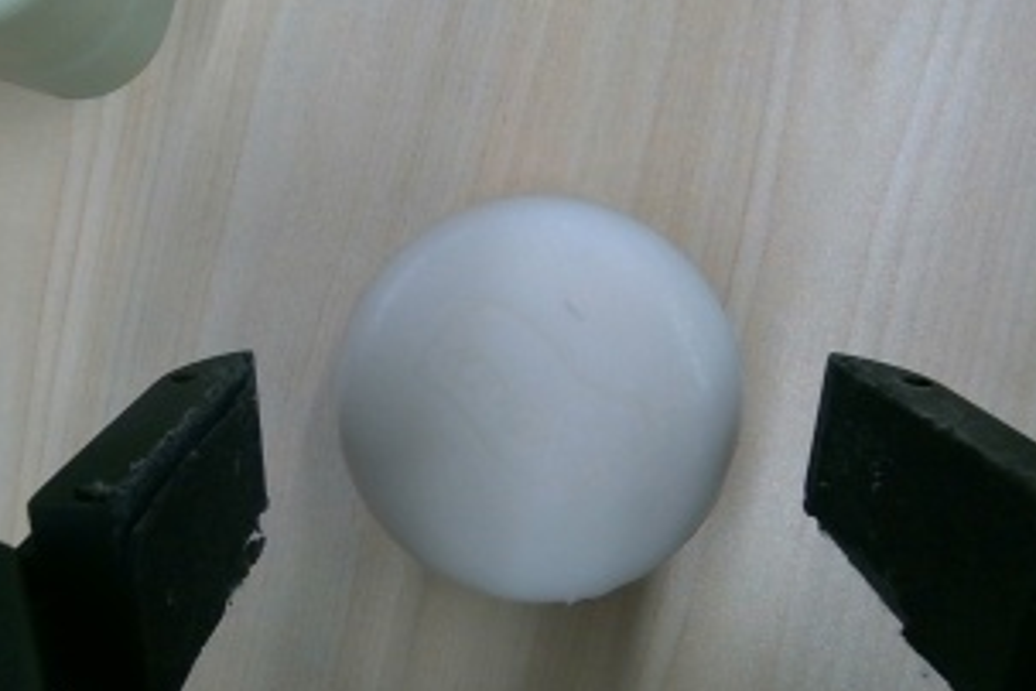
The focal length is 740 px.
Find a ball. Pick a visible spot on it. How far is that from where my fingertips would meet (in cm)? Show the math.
Where the fingertips would meet: at (539, 391), depth ≈ 11.2 cm
Ball: at (535, 395), depth ≈ 11.2 cm
Ahead = object depth − fingertip depth = 11.2 − 11.2 = 0.0 cm
Right of the fingertips ≈ -0.1 cm
Down from the fingertips ≈ 0.1 cm
Total distance = √(ahead² + right² + down²) = √(0.0² + (-0.1)² + 0.1²) = 0.1 cm
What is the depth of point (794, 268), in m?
0.142
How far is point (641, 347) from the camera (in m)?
0.111
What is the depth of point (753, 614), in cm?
14.1
